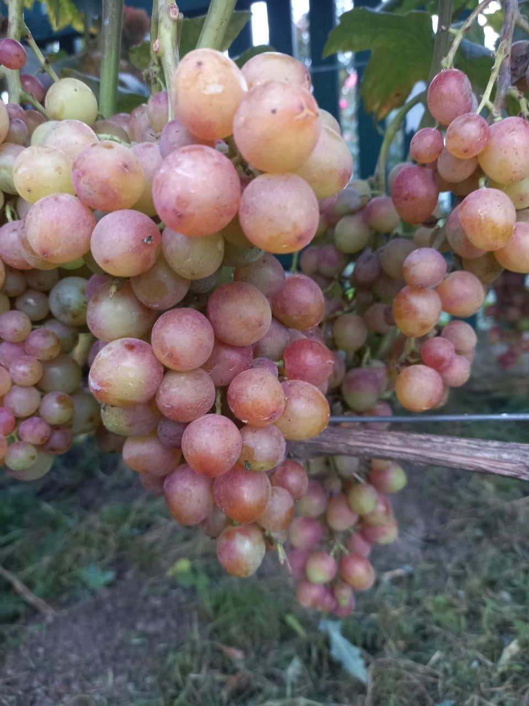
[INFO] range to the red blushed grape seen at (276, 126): 17.9 centimeters
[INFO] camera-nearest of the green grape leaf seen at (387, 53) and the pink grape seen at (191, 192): the pink grape
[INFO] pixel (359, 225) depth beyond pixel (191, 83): 14.1 centimeters
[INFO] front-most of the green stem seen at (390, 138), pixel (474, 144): pixel (474, 144)
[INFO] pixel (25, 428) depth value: 27.1 centimeters
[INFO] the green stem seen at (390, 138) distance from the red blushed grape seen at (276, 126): 19.2 centimeters
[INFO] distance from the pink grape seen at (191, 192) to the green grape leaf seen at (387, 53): 23.8 centimeters
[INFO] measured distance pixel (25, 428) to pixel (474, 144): 18.7 centimeters
